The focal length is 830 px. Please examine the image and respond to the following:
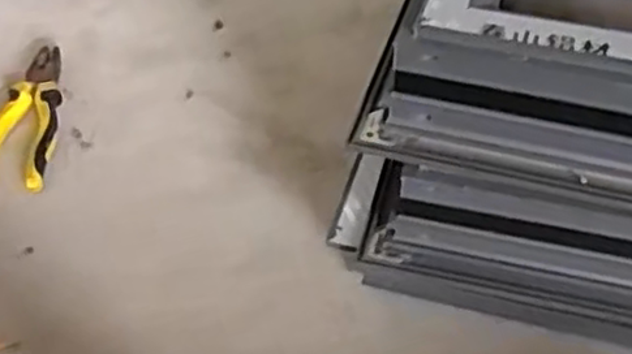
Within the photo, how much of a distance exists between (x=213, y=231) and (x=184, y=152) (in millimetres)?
100

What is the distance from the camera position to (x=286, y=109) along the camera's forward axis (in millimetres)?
797

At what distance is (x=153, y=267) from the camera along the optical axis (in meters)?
0.665

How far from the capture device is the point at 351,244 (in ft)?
1.883

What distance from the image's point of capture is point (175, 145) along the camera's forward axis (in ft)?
2.507

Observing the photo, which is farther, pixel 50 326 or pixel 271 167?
pixel 271 167

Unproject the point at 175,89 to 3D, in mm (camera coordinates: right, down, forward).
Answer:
(-140, -87, 820)

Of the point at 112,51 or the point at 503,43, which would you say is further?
the point at 112,51

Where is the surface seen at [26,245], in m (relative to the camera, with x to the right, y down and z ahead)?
(-0.243, 0.057, 0.683)

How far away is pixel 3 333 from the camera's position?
0.623m

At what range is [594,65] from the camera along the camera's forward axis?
471mm

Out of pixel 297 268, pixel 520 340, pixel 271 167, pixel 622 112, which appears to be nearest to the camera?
pixel 622 112

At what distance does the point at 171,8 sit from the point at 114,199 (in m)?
0.281

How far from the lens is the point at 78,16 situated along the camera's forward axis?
2.962 ft

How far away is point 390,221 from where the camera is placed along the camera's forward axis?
21.87 inches

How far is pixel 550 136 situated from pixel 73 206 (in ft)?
1.360

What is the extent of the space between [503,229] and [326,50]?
389mm

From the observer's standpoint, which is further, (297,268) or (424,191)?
(297,268)

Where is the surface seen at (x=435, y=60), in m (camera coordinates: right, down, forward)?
(0.070, -0.069, 0.492)

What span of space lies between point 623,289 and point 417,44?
21.3 cm

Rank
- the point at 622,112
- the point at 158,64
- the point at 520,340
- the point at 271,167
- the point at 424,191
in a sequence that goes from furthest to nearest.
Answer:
the point at 158,64 > the point at 271,167 > the point at 520,340 > the point at 424,191 > the point at 622,112

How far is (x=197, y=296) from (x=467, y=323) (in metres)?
0.209

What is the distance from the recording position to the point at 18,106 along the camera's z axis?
0.783 metres
